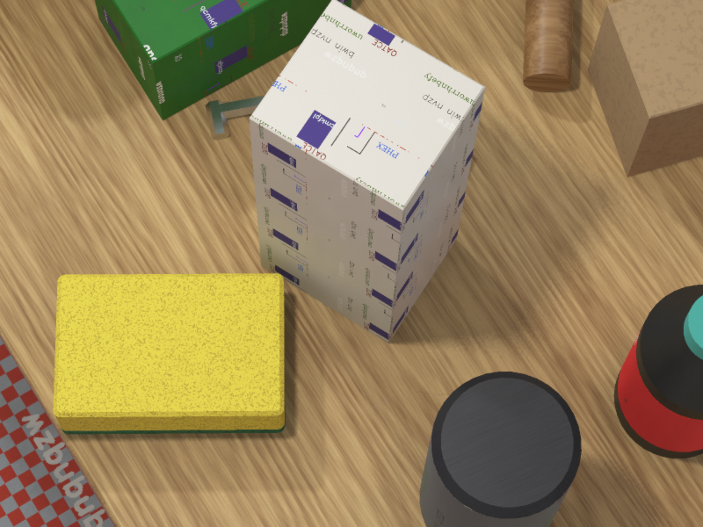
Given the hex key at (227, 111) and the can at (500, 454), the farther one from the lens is the hex key.
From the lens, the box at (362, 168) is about 35.5 in away.
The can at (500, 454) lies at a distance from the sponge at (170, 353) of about 7.3 in.
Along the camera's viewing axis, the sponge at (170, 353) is 41.1 in out.
